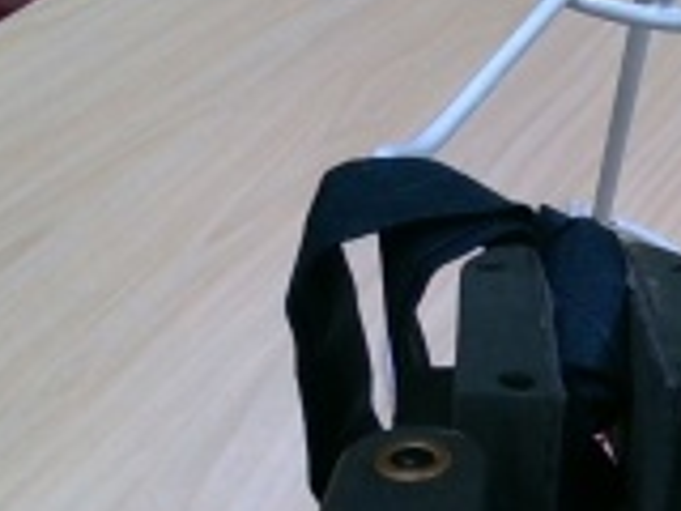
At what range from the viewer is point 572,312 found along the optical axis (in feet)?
0.340

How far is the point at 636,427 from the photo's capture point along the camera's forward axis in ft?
0.300

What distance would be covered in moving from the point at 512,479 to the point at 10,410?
29.8 cm

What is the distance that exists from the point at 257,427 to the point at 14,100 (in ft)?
0.663

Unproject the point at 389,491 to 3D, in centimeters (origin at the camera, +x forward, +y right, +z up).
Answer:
(7.1, 0.4, -1.8)

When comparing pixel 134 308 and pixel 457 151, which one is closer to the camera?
pixel 134 308

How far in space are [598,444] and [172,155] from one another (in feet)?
1.116

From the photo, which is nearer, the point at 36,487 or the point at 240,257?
the point at 36,487

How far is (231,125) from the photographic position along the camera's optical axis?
427mm

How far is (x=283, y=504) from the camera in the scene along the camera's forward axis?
0.315m

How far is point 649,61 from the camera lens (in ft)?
1.433

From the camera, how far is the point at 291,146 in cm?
41.6

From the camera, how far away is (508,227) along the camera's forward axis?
0.121m

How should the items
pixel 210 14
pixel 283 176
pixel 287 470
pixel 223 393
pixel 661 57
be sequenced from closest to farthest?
pixel 287 470, pixel 223 393, pixel 283 176, pixel 661 57, pixel 210 14

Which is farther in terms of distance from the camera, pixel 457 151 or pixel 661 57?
pixel 661 57

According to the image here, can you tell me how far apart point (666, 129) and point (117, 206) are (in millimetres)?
240

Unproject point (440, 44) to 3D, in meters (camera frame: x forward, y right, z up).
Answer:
(0.452, 0.050, 0.101)

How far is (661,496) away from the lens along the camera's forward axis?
80 mm

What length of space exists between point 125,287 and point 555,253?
0.928 feet

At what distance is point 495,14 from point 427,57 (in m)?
0.047

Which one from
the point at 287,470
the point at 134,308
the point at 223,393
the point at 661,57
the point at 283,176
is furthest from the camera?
the point at 661,57

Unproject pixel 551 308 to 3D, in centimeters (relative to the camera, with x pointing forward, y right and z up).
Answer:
(9.6, 2.2, -0.6)

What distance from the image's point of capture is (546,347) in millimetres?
87
